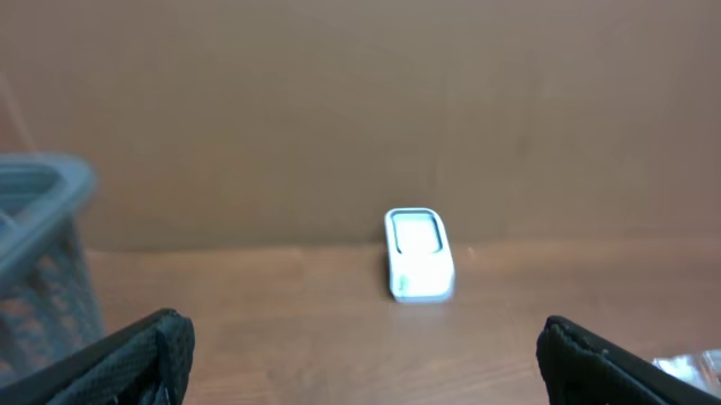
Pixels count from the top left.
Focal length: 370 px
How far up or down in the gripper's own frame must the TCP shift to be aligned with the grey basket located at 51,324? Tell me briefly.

You'd move 4.4 inches down.

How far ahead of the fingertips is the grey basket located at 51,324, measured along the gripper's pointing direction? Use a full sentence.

The along-axis distance from the fingertips to the grey basket located at 51,324 works out to 4.5 inches.

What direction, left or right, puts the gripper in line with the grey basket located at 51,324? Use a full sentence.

Relative to the end effector, the grey basket located at 51,324 falls on the left.

